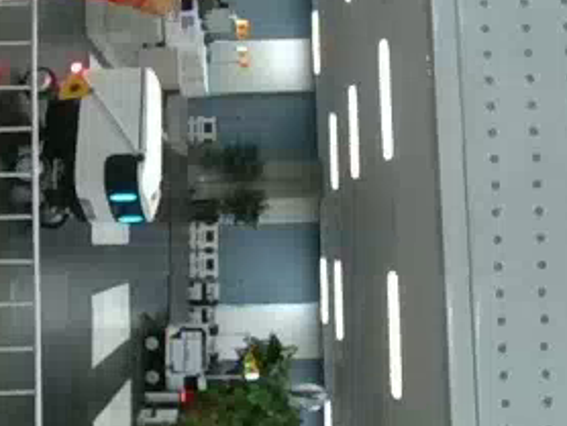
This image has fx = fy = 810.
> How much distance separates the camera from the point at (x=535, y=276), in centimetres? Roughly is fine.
Around 48 centimetres.
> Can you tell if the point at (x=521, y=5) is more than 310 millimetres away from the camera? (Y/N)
Y.
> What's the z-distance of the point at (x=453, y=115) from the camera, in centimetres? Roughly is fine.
Around 49 centimetres.
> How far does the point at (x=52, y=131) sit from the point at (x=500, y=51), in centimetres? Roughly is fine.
Around 360 centimetres.
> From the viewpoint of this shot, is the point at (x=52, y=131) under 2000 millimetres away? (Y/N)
N.
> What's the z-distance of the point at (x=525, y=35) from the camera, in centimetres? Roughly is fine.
Around 49 centimetres.
